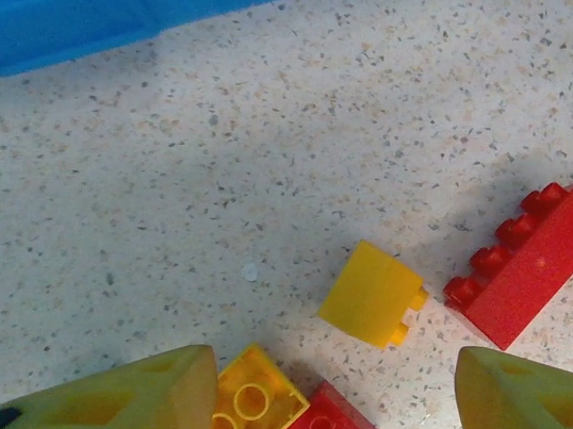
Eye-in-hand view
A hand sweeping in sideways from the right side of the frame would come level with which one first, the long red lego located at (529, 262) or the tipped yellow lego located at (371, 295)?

The long red lego

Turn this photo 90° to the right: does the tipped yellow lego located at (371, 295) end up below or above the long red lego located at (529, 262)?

Above

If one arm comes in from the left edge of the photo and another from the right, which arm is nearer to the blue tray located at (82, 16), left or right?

Left

